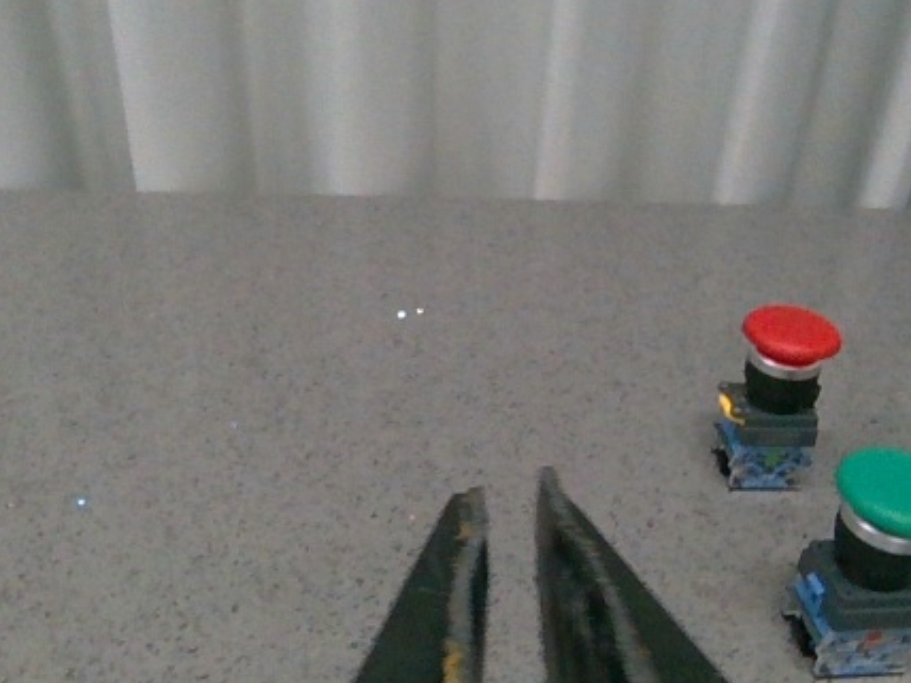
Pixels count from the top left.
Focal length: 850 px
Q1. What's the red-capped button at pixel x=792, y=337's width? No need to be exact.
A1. It measures about 37 mm.

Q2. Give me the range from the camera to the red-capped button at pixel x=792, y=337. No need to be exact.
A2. 336 mm, roughly.

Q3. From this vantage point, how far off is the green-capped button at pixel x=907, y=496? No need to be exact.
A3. Maybe 257 mm.

